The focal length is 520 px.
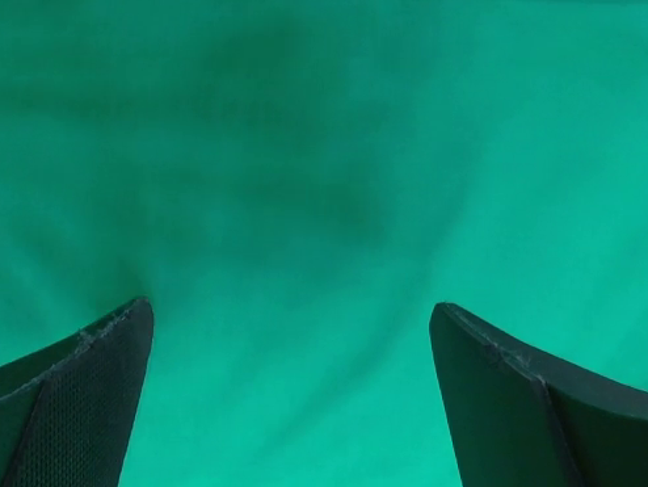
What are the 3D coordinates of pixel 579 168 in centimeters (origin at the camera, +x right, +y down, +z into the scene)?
(8.6, -2.5, 17.6)

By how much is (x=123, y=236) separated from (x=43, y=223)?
2.0cm

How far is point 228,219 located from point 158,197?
21 mm

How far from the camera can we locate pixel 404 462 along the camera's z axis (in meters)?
0.220

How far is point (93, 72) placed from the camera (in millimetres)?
122

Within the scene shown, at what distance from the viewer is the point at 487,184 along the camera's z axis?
0.551ft

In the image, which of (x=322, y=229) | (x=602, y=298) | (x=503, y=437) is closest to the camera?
(x=503, y=437)

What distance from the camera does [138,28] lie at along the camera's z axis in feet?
0.397

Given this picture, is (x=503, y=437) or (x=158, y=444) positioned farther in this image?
(x=158, y=444)

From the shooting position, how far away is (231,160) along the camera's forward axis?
14.0cm

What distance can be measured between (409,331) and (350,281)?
0.113ft

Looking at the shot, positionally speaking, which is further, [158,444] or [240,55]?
[158,444]

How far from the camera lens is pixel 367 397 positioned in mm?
196

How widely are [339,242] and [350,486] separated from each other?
11.8cm

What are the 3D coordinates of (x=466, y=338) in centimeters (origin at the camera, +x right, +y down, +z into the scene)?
(3.3, 2.2, 12.1)

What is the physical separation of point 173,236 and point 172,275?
1.2 centimetres

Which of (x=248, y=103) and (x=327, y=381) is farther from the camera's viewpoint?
(x=327, y=381)

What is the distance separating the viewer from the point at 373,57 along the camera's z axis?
5.49 inches

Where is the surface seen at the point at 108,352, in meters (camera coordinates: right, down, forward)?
(-0.048, 0.024, 0.112)

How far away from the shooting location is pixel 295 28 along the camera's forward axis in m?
0.131

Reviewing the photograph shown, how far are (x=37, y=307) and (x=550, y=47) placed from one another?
0.545 ft

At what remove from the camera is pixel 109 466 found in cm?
11.3

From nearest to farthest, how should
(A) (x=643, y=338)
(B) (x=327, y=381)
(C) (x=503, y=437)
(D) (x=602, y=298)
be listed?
(C) (x=503, y=437), (B) (x=327, y=381), (D) (x=602, y=298), (A) (x=643, y=338)
